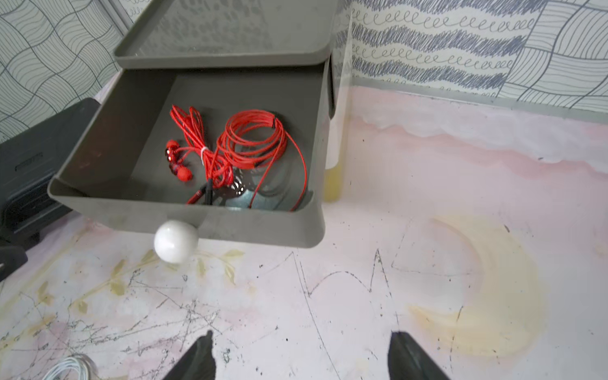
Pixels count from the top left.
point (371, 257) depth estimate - 33.9 cm
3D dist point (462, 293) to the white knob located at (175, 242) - 29.9 cm
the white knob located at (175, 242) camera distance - 18.4 cm
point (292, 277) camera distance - 34.1 cm
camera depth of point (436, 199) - 36.3 cm
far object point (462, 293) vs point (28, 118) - point (28, 118)
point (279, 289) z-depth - 33.7 cm
